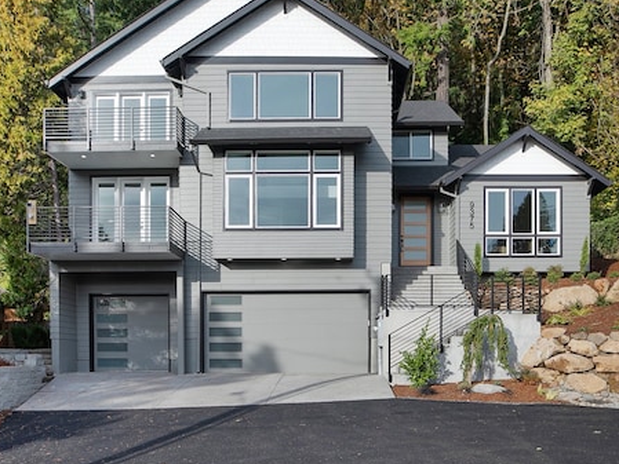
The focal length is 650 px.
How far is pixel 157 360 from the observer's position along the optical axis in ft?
59.9

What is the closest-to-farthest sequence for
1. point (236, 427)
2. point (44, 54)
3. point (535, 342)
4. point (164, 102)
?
point (236, 427), point (535, 342), point (164, 102), point (44, 54)

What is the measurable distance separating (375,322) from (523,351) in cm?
379

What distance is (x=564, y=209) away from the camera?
18.9 metres

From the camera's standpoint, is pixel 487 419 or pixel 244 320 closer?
pixel 487 419

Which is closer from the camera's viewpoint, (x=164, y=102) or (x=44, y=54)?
(x=164, y=102)

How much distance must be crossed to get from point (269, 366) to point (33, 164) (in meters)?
10.00

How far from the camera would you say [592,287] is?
689 inches

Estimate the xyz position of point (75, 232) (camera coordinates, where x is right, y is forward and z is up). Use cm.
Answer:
(-627, 1730, 0)

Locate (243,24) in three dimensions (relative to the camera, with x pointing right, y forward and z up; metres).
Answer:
(-1.75, 17.09, 5.50)

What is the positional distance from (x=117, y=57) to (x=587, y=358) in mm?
13949

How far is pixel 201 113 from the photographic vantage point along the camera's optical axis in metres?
17.1

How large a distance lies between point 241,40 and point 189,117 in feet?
8.09

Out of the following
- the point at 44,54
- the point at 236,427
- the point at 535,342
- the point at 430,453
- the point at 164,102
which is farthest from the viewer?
the point at 44,54

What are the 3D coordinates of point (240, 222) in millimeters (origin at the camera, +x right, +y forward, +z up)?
(-1760, 16607, 249)

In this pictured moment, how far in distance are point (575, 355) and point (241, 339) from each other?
8104 millimetres

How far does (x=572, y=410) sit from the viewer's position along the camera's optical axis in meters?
12.1

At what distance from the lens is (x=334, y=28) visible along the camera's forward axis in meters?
17.1

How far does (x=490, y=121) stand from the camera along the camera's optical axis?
3257 cm

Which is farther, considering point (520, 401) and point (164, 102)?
point (164, 102)

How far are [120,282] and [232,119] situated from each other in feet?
18.2

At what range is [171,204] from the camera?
1771 cm

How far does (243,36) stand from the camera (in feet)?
56.1
